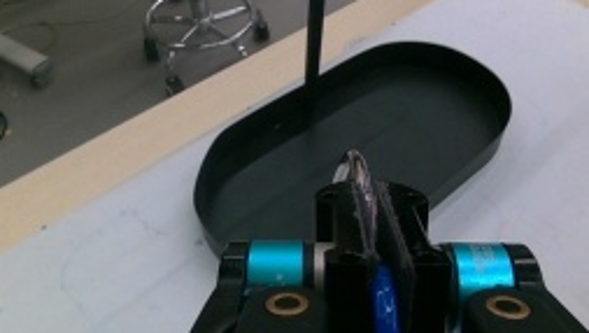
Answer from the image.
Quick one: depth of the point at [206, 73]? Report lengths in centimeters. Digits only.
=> 152.5
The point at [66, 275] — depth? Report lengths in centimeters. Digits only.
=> 36.1
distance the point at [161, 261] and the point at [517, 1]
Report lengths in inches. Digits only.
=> 19.6
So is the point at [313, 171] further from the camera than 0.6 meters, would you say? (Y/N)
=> N
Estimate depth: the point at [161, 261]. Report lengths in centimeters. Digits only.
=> 36.7
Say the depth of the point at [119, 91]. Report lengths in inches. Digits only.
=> 58.8
